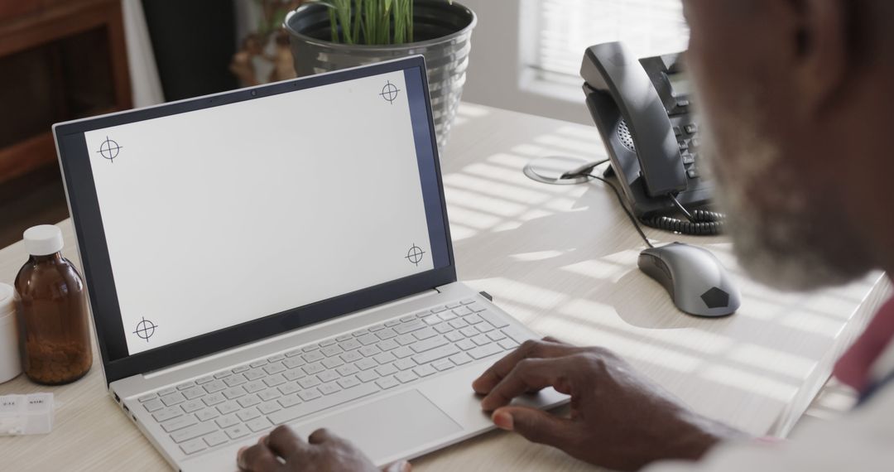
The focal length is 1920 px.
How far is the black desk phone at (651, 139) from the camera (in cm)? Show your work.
Opposite edges: (622, 43), (670, 231)
Actual size parallel to the image plane: about 20.8 cm
Size in pixels = sqrt((670 - 622)^2 + (231 - 43)^2) = 194 px
Depth = focal length * actual size / size in pixels = 1920 * 20.8 / 194 = 205.9 cm
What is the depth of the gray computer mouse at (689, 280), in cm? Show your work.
Opposite edges: (659, 245), (729, 316)
Actual size parallel to the image plane: about 9.6 cm
Size in pixels = sqrt((729 - 659)^2 + (316 - 245)^2) = 100 px
Depth = focal length * actual size / size in pixels = 1920 * 9.6 / 100 = 184.3 cm
